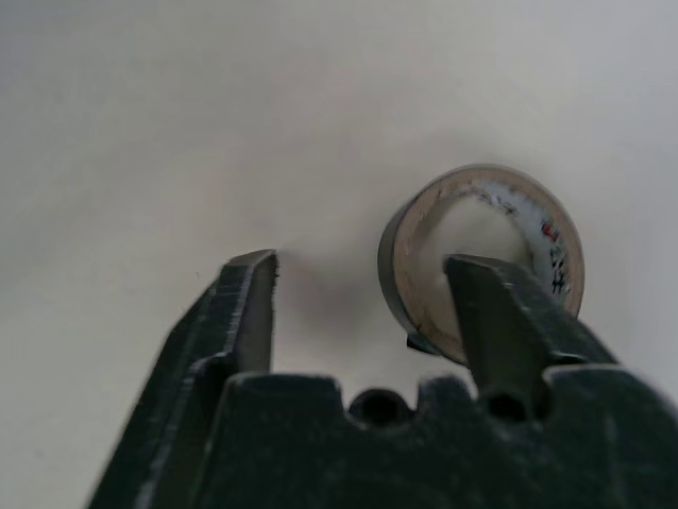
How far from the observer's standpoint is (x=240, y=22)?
0.124 metres

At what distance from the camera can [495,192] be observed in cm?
12.0

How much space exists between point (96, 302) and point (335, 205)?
7.1 cm

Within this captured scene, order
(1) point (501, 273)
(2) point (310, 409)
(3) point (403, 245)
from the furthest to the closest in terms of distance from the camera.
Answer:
(3) point (403, 245), (1) point (501, 273), (2) point (310, 409)

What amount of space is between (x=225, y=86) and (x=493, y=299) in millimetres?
95

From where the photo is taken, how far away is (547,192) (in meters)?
0.117

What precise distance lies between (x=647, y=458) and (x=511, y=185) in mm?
79

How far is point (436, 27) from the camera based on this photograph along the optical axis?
13.4cm

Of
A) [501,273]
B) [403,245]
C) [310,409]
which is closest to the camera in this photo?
[310,409]

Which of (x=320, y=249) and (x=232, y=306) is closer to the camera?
(x=232, y=306)

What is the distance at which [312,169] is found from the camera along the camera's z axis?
0.122 metres

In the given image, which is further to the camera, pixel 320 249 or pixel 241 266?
pixel 320 249

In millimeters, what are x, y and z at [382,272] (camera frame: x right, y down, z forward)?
(12, 5, 116)

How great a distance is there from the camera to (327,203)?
0.122 m

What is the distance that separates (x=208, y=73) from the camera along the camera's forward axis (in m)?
0.122

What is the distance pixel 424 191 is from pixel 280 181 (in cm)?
4.1

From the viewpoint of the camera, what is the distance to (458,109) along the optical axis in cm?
13.2

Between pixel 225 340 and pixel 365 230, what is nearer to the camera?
pixel 225 340

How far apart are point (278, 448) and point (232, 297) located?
1.20 inches

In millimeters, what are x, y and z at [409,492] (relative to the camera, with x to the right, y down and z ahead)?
(8, 28, 49)

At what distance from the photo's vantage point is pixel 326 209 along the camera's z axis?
12.2cm

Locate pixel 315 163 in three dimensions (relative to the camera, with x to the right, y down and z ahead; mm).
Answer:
(-7, -27, 123)

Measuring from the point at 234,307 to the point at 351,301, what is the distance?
5.1 centimetres
